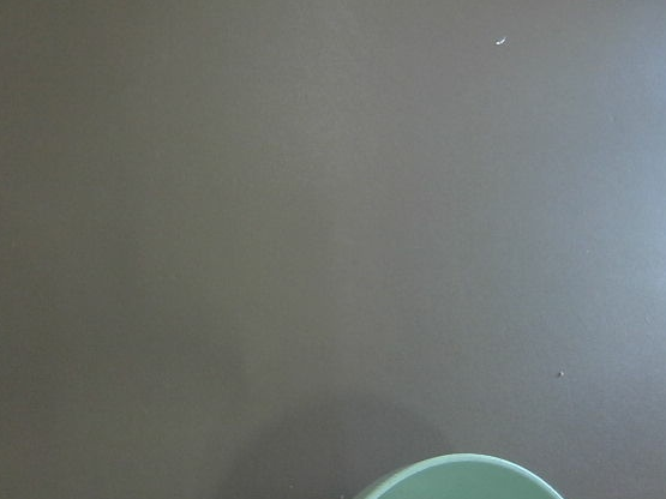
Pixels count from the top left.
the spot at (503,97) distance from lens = 34.5 cm.
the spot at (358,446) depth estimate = 26.0 cm.
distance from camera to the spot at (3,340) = 22.6 cm.
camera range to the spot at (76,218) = 24.7 cm.
